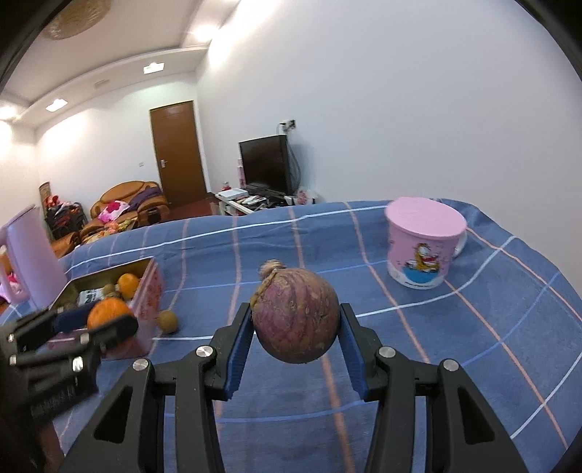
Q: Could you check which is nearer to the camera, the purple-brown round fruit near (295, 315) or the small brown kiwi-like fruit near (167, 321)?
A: purple-brown round fruit
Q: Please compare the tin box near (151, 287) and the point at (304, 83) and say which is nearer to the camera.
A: tin box near (151, 287)
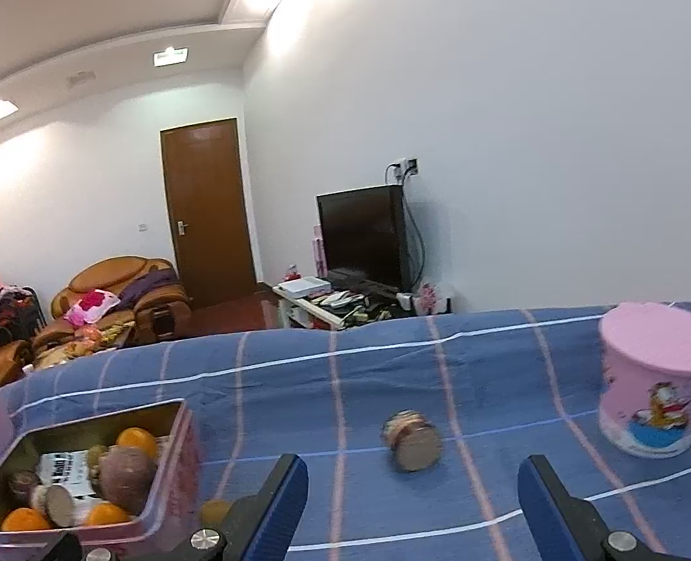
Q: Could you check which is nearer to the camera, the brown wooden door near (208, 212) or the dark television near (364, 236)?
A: dark television
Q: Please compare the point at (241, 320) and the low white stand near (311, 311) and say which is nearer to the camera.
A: low white stand near (311, 311)
